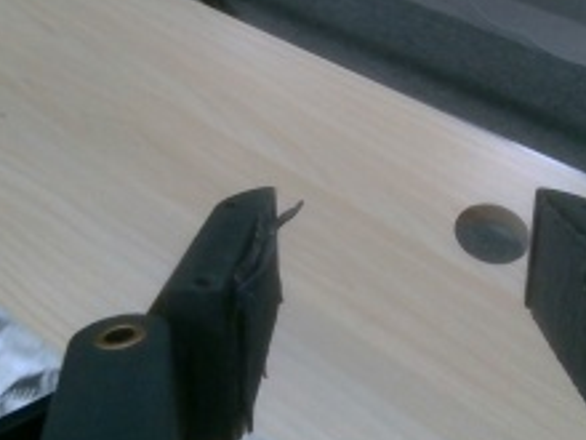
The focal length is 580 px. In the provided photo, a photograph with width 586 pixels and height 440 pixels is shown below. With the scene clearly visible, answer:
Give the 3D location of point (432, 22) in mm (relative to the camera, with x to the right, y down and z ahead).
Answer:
(401, -566, 1605)

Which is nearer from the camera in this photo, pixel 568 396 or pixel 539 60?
pixel 568 396

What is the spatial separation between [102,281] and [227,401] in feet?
1.038

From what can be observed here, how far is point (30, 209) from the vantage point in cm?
41.0

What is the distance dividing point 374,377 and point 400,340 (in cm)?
2.8

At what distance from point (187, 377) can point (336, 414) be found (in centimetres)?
25.5

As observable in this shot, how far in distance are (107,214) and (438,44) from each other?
134.3 cm

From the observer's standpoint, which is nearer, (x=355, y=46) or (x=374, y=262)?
(x=374, y=262)

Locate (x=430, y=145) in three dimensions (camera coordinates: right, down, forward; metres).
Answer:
(0.105, -0.057, 0.430)

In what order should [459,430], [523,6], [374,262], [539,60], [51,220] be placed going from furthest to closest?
1. [523,6]
2. [539,60]
3. [51,220]
4. [374,262]
5. [459,430]

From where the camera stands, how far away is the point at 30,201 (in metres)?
0.415

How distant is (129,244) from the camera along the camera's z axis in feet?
1.275

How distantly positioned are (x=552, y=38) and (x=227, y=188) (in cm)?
144.8

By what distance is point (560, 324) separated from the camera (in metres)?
0.086

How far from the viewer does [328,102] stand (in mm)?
465

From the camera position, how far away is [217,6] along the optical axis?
5.086ft

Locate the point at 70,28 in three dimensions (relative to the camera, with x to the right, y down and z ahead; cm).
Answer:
(-20.2, -17.6, 54.2)

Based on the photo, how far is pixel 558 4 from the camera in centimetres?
163.6

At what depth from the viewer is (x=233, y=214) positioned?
90mm

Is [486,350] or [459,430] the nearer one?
[459,430]

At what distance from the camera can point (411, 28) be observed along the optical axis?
5.224ft

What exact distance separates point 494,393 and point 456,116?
115.6 centimetres

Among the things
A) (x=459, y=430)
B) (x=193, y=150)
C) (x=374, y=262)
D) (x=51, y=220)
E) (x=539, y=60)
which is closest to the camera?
(x=459, y=430)
